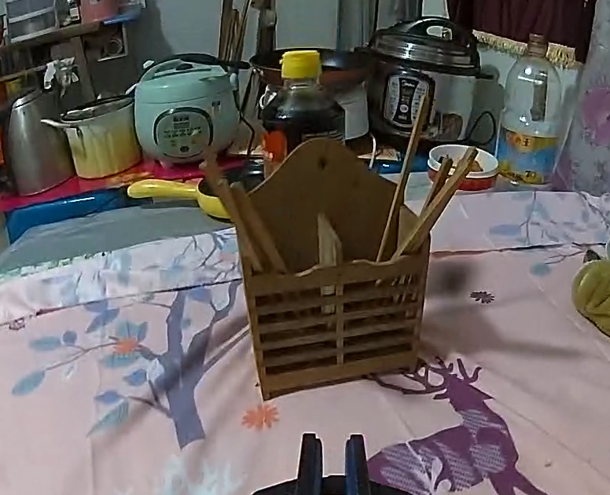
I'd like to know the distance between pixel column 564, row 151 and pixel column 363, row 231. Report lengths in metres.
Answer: Approximately 0.587 metres.
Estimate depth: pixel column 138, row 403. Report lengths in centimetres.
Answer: 38.5 centimetres or so.
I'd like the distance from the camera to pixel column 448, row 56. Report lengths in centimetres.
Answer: 95.2 centimetres, roughly.
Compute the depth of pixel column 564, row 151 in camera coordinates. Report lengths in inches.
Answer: 31.0 inches from the camera.
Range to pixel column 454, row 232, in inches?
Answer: 25.5 inches from the camera.
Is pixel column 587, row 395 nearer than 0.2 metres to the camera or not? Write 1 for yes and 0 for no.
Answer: 0
